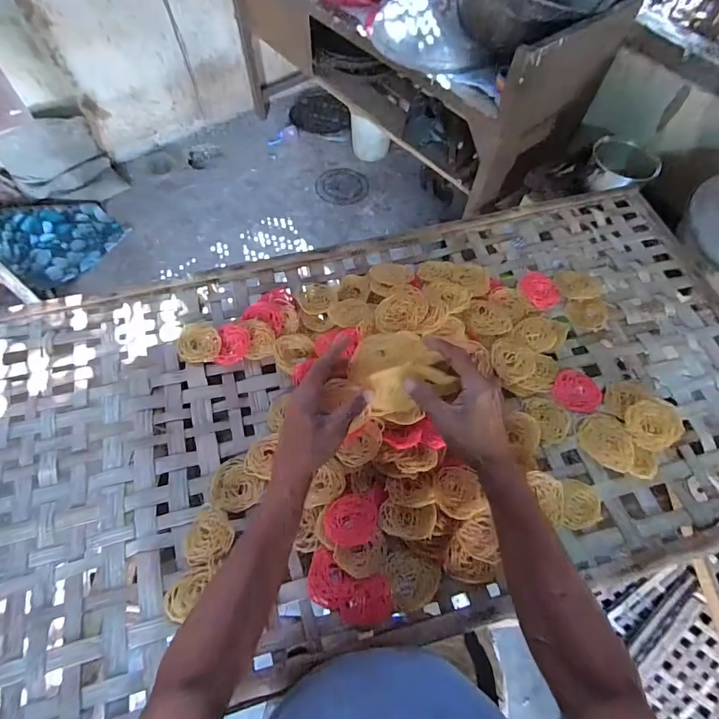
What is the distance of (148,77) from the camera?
5.943 ft

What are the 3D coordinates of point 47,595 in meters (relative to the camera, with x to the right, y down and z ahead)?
(-0.355, 0.269, 0.478)

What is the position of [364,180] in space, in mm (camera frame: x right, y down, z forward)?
(24, -857, 2010)

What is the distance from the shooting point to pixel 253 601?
38.8cm

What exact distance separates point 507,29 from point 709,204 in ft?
2.23

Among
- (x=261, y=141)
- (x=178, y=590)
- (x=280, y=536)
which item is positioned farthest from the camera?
(x=261, y=141)

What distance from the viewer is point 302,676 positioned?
1.482 ft

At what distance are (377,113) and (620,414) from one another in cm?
159.2

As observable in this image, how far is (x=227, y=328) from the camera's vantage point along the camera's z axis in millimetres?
649

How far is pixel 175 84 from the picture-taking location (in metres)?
1.89

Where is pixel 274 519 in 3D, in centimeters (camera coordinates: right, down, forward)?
(-8.2, 15.6, 40.8)

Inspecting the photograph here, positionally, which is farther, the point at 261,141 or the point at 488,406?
the point at 261,141

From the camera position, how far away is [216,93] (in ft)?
6.54

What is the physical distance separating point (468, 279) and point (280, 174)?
161.2 centimetres

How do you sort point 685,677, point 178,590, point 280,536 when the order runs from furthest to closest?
point 685,677
point 178,590
point 280,536

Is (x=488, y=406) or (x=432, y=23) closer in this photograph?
(x=488, y=406)

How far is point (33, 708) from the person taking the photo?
0.43m

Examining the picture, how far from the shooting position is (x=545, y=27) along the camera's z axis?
3.536ft

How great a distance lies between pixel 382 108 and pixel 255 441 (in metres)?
1.60

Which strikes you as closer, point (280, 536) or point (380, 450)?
point (280, 536)

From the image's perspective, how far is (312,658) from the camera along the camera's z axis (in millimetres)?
459

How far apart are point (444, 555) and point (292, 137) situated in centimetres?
212.5

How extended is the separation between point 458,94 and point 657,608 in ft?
4.78
